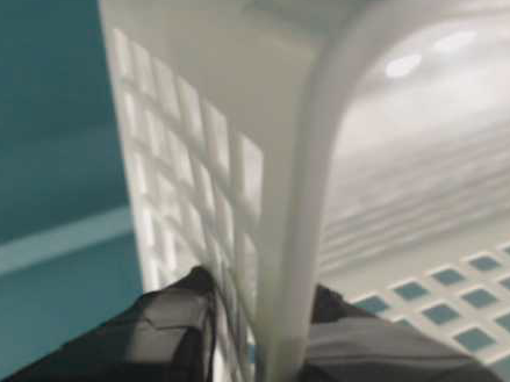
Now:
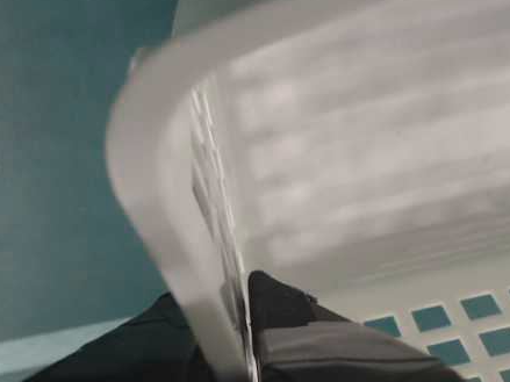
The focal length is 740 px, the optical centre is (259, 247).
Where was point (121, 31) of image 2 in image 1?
out of view
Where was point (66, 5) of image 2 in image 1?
out of view
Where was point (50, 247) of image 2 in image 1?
out of view
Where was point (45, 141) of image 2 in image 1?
out of view
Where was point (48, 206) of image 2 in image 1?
out of view
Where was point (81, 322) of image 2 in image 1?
out of view
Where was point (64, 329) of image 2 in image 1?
out of view
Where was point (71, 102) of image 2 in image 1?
out of view
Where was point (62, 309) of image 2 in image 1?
out of view
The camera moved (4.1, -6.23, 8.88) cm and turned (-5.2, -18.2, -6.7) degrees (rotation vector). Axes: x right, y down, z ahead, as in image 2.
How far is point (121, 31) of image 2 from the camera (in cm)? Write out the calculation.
Match in image 1: out of view, so can't triangulate
Depth: about 20.2 cm
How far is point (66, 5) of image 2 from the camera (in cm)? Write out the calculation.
Match in image 1: out of view, so can't triangulate
Depth: about 19.7 cm
